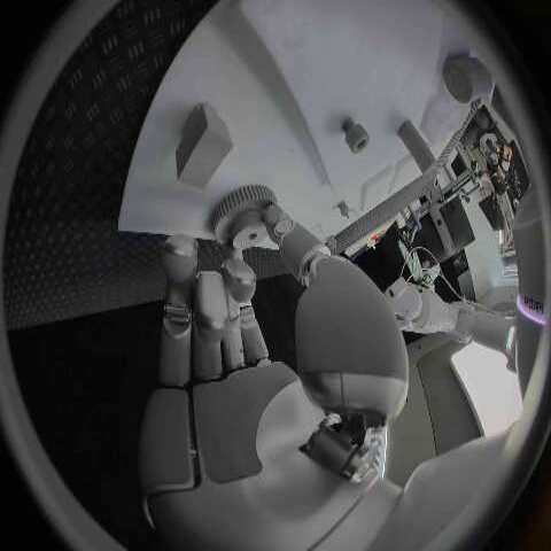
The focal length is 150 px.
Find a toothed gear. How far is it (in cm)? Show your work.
Pixel: (255, 198)
Edges: (214, 229), (265, 187)
Size in the image = √((265 - 214)² + (229 - 187)²) = 66 px
Physical size ≈ 4.7 cm
Distance = focal length × physical size / size in the image = 150 × 4.7 / 66 = 10.7 cm
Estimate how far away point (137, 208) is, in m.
0.071
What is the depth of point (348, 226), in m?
0.361
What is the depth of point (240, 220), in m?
0.112
